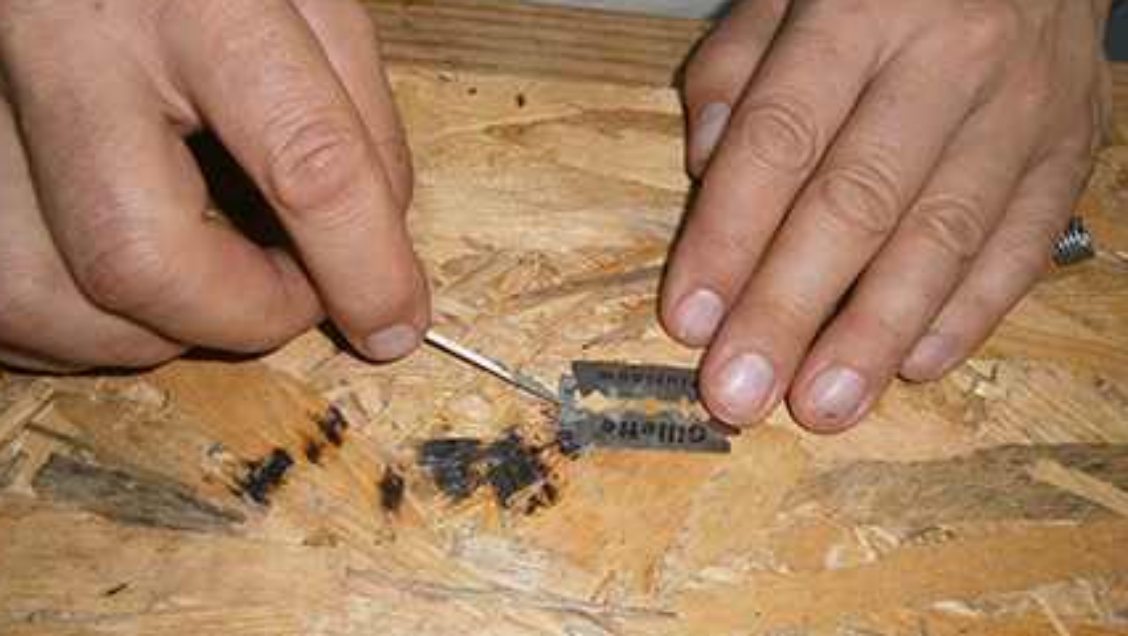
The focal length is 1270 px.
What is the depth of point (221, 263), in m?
0.27
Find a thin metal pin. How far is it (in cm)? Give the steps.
Location: (491, 367)
Edge pixels: (427, 335), (560, 401)
Apparent span = √((560 - 427)² + (401 - 335)²) = 148 px
Real span ≈ 3.6 cm
Depth = focal length × real span / apparent span = 1270 × 3.6 / 148 = 30.9 cm
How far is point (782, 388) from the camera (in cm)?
31.1
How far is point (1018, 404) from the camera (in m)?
0.32
